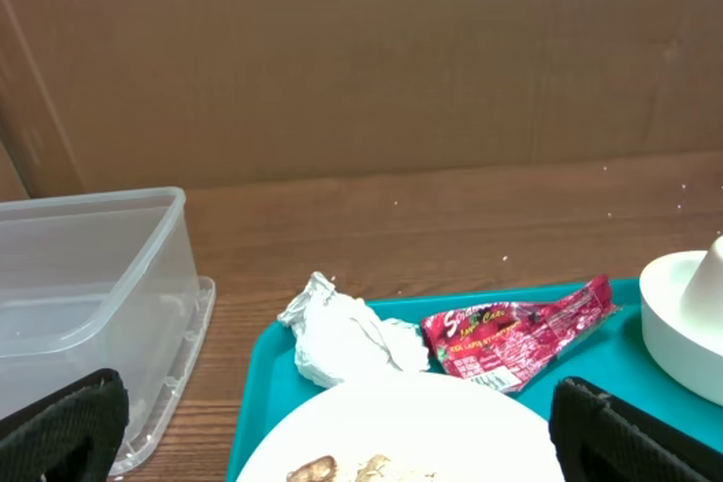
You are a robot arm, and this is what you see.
<question>To set a cup down right next to the red wrapper, which side of the image should it go on, right or left? Answer in JSON.</question>
<answer>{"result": "right"}</answer>
<question>With the camera held level facing south, which way from centre lies the teal tray at (608, 359), east or west? Answer in JSON.</question>
<answer>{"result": "west"}</answer>
<question>To centre the red wrapper, which direction would be productive to pan, right or left? Answer in JSON.</question>
<answer>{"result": "right"}</answer>
<question>Would shoving the teal tray at (608, 359) leftward bring it closer to the middle of the picture? Answer in JSON.</question>
<answer>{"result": "yes"}</answer>
